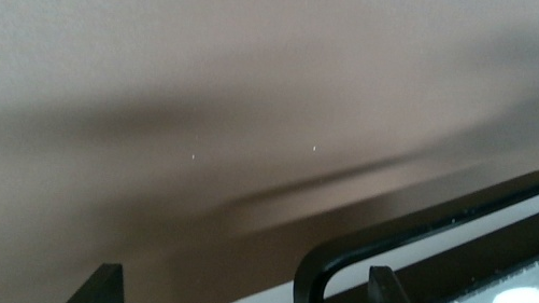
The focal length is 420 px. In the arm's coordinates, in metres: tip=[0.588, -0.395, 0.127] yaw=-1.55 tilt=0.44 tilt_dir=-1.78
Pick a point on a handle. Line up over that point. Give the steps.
Handle: at (430, 225)
Spot straight below the gripper: (177, 178)
Offset right in the image: about 0.084 m
Offset up in the image: about 0.007 m, after correcting for the viewing angle (in raw pixels, the point is below the landing spot)
Image right, in the arm's axes = (cos(yaw), sin(yaw)) = (cos(-1.55), sin(-1.55)) = (0.021, -1.000)
Image up, in the arm's axes = (-sin(yaw), cos(yaw)) = (1.000, 0.021)
Move = offset right * image right + offset up * image up = 0.084 * (0.021, -1.000) + 0.007 * (1.000, 0.021) = (0.009, -0.084) m
New position = tip + move = (0.588, -0.395) + (0.009, -0.084) = (0.597, -0.479) m
Length of the move = sqrt(0.009^2 + (-0.084)^2) = 0.084 m
Lined up before the move (within 0.02 m)? 0.084 >= 0.02, so no
